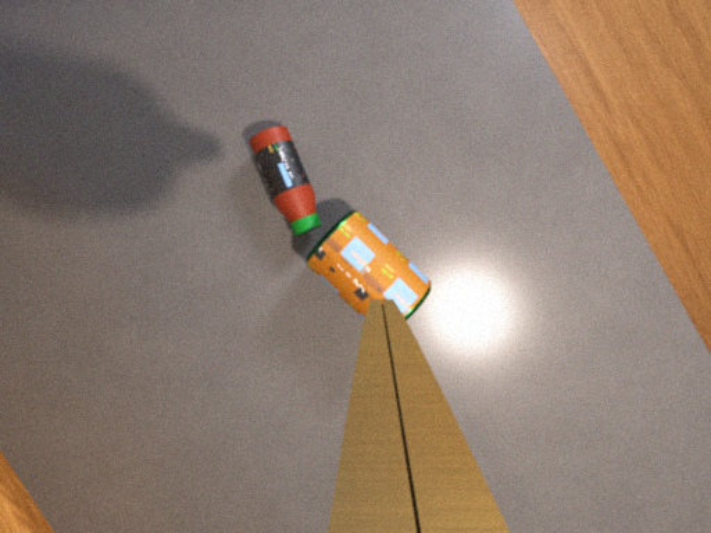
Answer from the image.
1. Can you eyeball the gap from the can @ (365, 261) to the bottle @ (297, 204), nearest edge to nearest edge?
14 millimeters
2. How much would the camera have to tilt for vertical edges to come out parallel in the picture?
85°
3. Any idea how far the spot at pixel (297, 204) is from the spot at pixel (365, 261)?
94 millimeters
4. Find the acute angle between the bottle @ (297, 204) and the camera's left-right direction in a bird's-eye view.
67°
